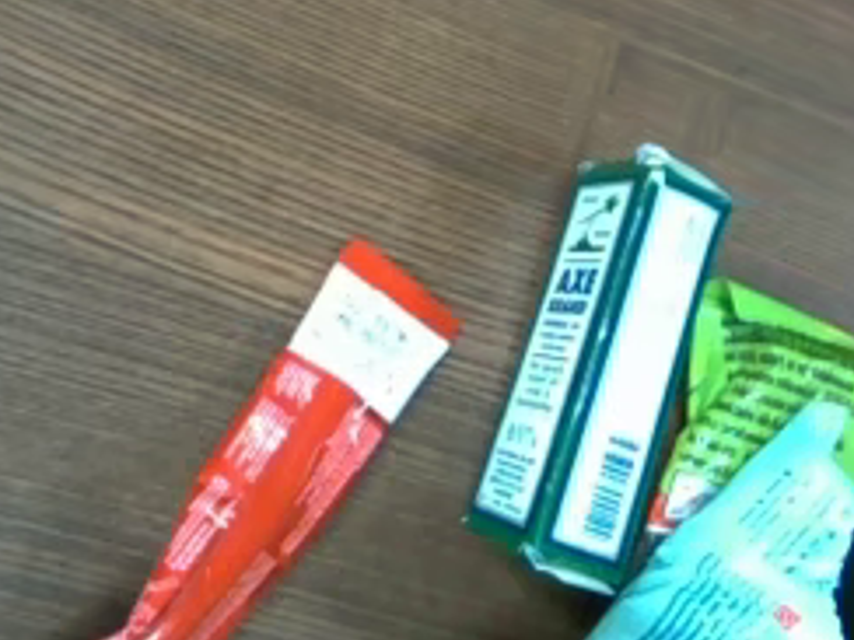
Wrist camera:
Query: From this vantage point, how far off is the green box? Answer in millimeters.
Result: Roughly 249mm.
Query: What would you say the width of the green box is? Answer in millimeters.
Result: 37mm
Query: Can you estimate how long the green box is? Answer in millimeters.
Result: My estimate is 96mm.
